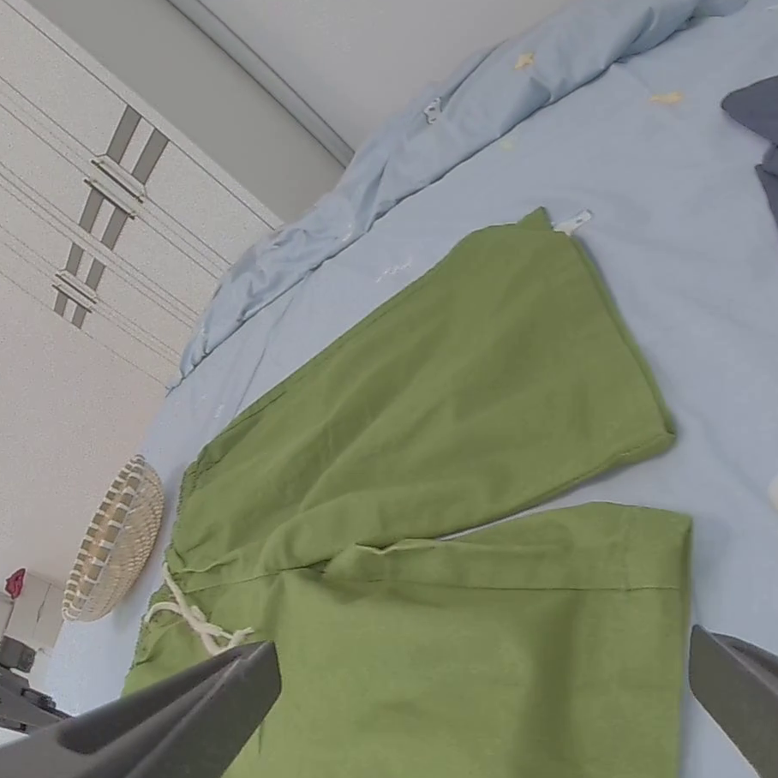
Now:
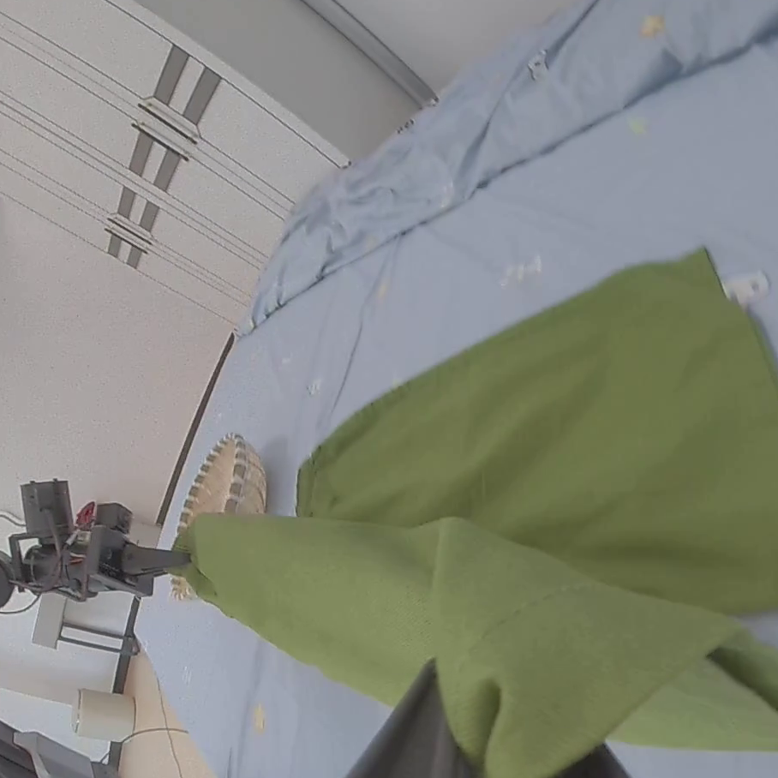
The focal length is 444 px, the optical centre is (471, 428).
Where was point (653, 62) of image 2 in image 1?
[523, 91]
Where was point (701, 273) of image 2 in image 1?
[534, 223]
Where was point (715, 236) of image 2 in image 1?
[553, 197]
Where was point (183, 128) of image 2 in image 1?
[132, 187]
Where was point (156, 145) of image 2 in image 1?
[105, 202]
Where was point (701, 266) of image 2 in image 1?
[536, 219]
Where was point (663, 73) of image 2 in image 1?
[534, 100]
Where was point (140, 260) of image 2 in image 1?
[84, 320]
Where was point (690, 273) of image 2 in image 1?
[523, 224]
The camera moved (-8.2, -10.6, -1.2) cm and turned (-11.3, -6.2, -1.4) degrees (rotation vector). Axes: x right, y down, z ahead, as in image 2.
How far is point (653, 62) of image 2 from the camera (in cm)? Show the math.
Match in image 1: (523, 91)
Lens distortion: too large to triangulate
Estimated depth ≈ 40.3 cm
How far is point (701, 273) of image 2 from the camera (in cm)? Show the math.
Match in image 1: (534, 223)
Lens distortion: too large to triangulate
Estimated depth ≈ 29.6 cm
